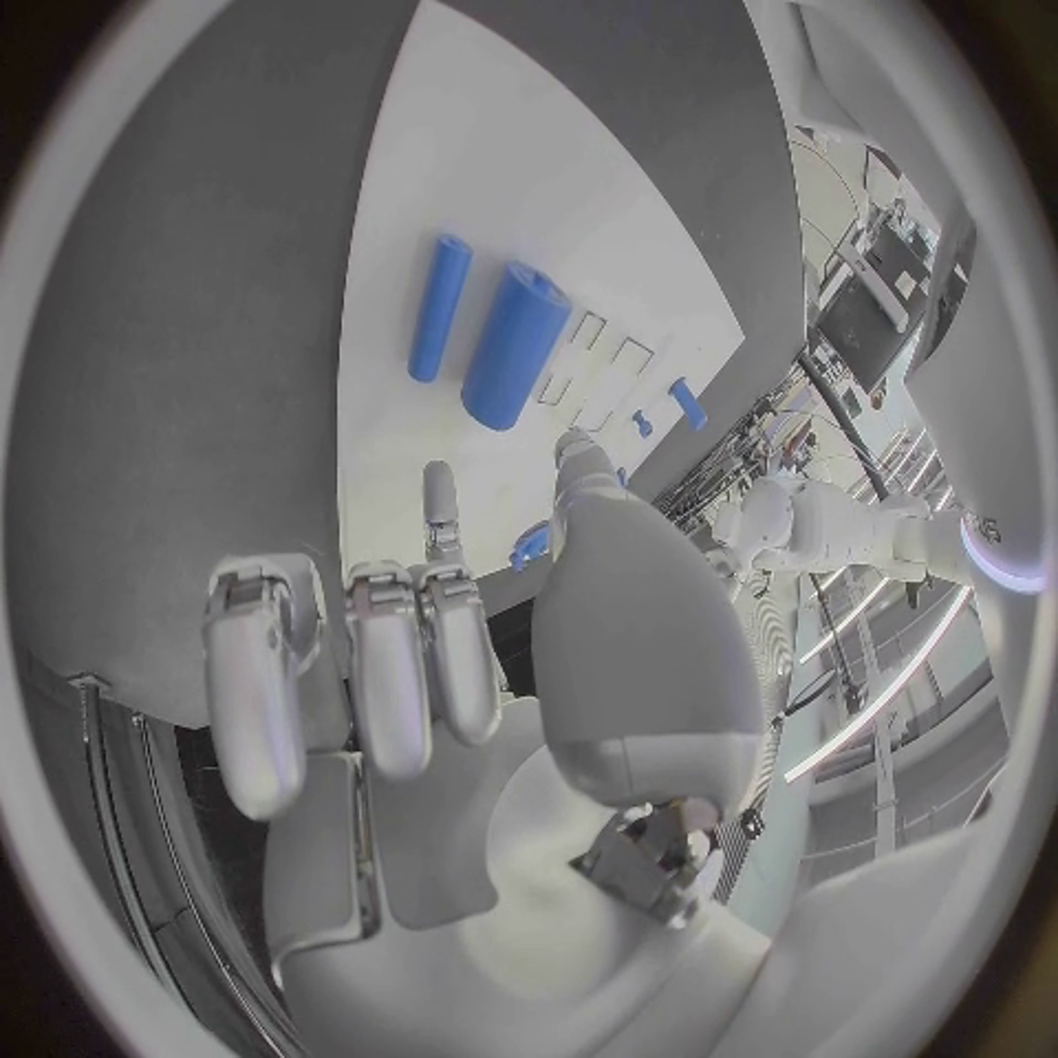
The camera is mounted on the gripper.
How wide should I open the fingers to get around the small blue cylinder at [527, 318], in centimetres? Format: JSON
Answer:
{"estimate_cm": 2.9}
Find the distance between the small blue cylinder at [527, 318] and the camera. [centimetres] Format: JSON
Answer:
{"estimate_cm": 10.7}
